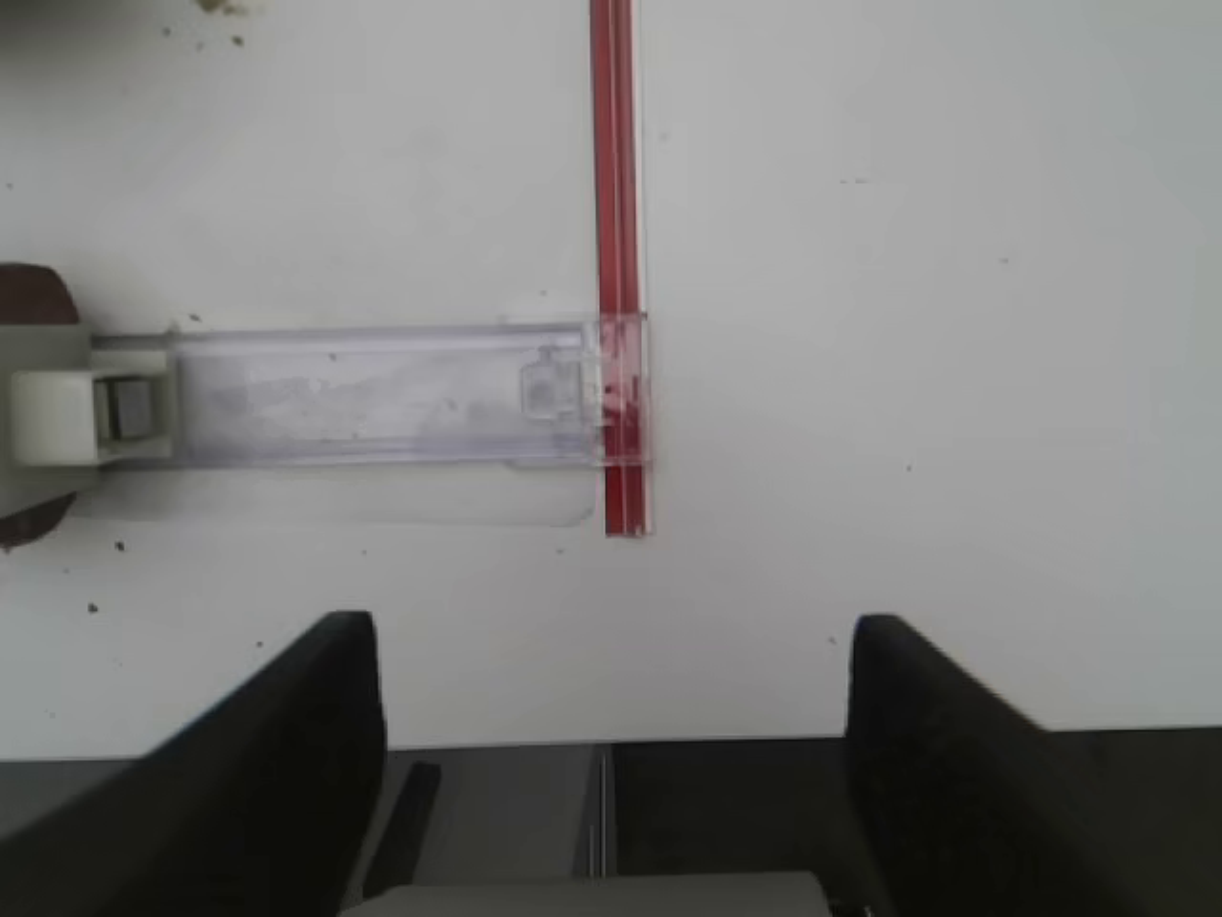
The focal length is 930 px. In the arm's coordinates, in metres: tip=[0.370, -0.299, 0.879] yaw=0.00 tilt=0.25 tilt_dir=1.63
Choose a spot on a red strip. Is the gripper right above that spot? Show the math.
Red strip: pixel (617, 438)
Going straight down, the gripper lands at: (617, 495)
Error right in the picture ≈ 0.000 m
Error up in the picture ≈ 0.015 m
Picture right, in the arm's axes = (cos(yaw), sin(yaw)) = (cos(0.00), sin(0.00)) = (1.000, 0.000)
Picture up, in the arm's axes = (-sin(yaw), cos(yaw)) = (0.000, 1.000)
Move = error right × picture right + error up × picture up = 0.000 × (1.000, 0.000) + 0.015 × (0.000, 1.000) = (0.000, 0.015) m
New position = tip + move = (0.370, -0.299) + (0.000, 0.015) = (0.370, -0.284) m
Length of the move = √(0.000² + 0.015²) = 0.015 m
Lined up (within 0.02 m)? 0.015 < 0.02, so yes
